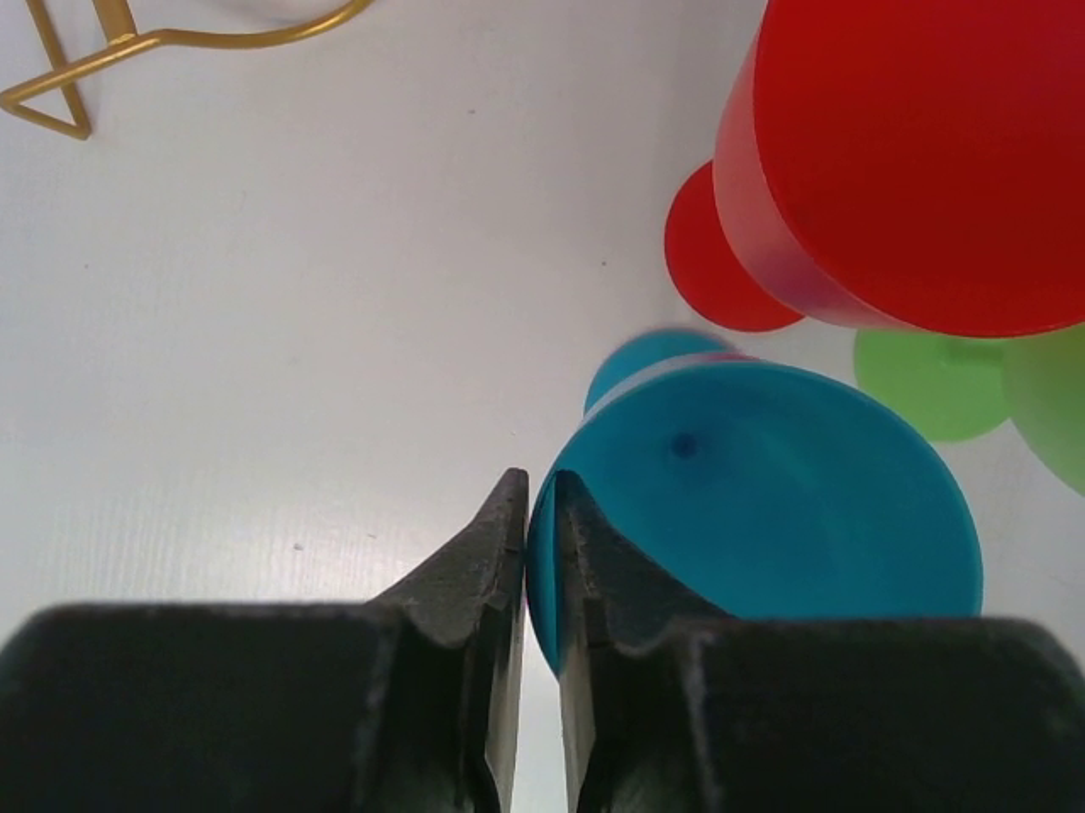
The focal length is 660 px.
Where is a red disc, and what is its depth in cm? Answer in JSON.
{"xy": [709, 278], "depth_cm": 27.7}
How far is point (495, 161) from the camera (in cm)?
27.8
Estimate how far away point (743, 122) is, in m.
0.122
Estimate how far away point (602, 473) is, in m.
0.183
